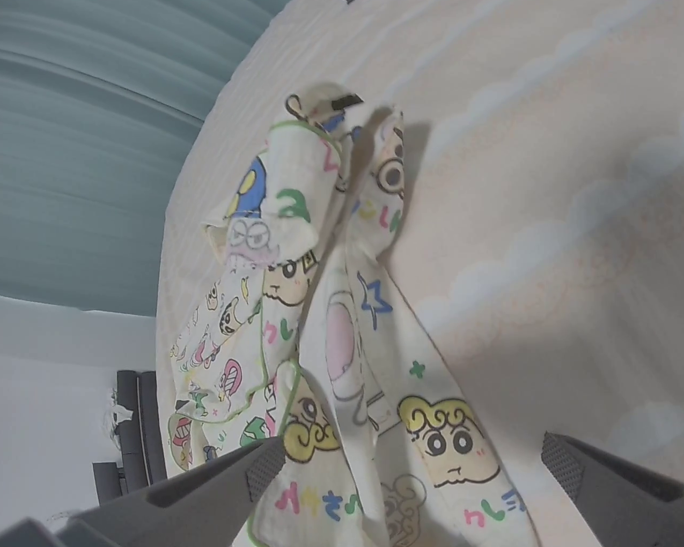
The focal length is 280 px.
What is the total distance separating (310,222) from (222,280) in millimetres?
224

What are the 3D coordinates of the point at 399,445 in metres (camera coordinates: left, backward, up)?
(-0.023, -0.106, -0.075)

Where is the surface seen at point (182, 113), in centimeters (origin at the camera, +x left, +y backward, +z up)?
(78.8, -119.2, 75.7)

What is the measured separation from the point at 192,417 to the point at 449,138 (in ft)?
1.278

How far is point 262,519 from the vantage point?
0.079 metres

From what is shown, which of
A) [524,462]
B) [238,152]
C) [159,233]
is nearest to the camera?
[524,462]

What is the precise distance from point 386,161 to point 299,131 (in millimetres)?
44

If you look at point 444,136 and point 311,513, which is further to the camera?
point 444,136

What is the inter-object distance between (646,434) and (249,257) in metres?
0.182

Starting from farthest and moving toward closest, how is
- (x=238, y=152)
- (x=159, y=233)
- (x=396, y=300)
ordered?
1. (x=159, y=233)
2. (x=238, y=152)
3. (x=396, y=300)

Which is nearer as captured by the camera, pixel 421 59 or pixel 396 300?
pixel 396 300

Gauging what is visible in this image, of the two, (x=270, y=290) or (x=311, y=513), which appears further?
(x=270, y=290)

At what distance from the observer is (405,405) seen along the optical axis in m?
0.111

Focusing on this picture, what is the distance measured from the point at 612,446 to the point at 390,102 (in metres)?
0.217

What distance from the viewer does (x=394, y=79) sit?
175 mm

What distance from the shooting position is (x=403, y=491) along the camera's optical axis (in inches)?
3.88

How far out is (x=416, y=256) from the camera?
12.7cm

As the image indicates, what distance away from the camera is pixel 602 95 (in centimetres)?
7.2

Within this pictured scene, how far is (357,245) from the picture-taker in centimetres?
12.7

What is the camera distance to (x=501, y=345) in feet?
0.294

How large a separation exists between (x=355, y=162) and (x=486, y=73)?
3.45 inches

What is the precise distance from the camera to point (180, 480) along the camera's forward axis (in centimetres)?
5.2

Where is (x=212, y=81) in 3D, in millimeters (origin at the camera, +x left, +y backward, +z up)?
(630, -1128, 871)
